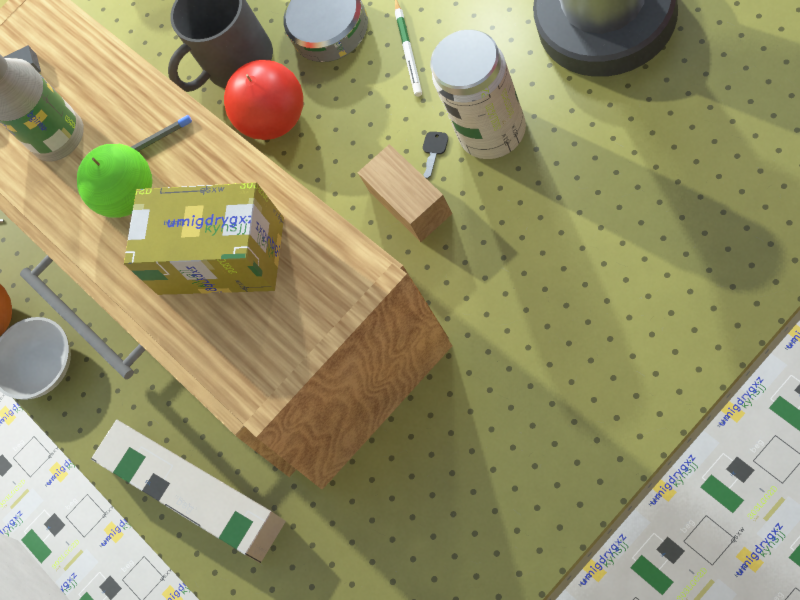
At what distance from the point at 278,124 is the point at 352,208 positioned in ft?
0.37

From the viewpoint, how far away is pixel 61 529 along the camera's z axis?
217.9 centimetres

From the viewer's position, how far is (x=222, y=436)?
1.22 m

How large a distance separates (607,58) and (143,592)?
4.193 feet

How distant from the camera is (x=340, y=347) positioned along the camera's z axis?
103.5cm

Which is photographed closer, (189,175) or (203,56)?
(189,175)

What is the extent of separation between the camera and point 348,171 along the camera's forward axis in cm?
129.4

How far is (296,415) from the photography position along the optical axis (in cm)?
104.9

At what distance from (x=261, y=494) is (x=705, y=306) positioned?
0.44 meters

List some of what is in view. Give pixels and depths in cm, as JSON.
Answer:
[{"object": "block", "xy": [405, 192], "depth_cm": 122.0}, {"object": "box", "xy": [205, 239], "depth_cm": 102.7}]

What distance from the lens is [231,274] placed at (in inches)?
41.01

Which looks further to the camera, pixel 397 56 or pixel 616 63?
pixel 397 56

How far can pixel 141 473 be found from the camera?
3.876 ft

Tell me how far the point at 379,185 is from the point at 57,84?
31.9 cm

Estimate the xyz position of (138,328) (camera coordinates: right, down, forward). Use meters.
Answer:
(-0.226, 0.025, 1.111)

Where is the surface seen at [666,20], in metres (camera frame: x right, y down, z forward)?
(0.254, -0.267, 1.227)

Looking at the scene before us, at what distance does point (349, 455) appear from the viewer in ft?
3.84

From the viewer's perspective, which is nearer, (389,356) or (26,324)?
(389,356)
